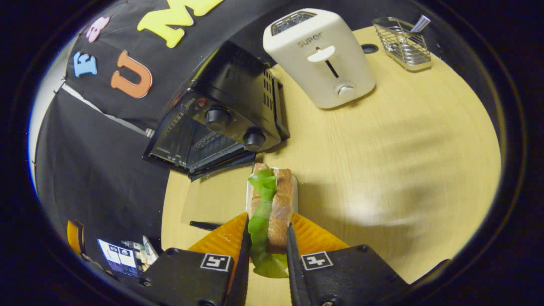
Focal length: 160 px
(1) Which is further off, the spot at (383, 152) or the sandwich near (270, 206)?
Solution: The spot at (383, 152) is farther.
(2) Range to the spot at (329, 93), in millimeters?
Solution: That's 212 millimeters.
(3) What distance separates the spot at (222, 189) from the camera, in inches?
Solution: The spot at (222, 189) sits about 13.6 inches away.
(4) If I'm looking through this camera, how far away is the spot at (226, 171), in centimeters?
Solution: Depth: 36.2 centimeters.
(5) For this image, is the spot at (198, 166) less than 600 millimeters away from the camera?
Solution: Yes
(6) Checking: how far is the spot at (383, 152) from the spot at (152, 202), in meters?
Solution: Estimated: 1.318 meters.
